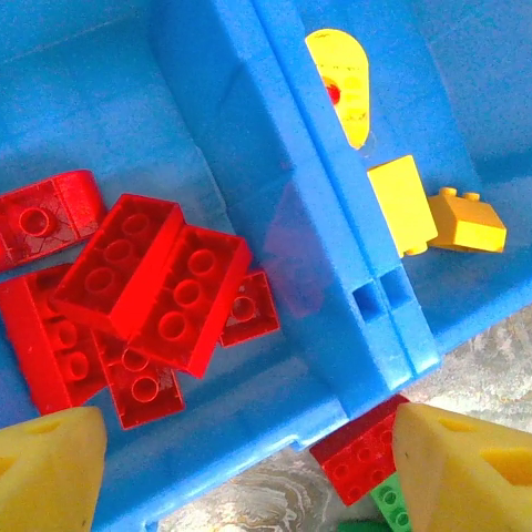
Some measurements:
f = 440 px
(1) For the blue bin @ (193,102) to end up at the green brick @ (387,493), does it shift right or left?
Solution: Right.
(2) Answer down or up: on screen, which way is the green brick @ (387,493) from the blue bin @ (193,102)?
Solution: Down.
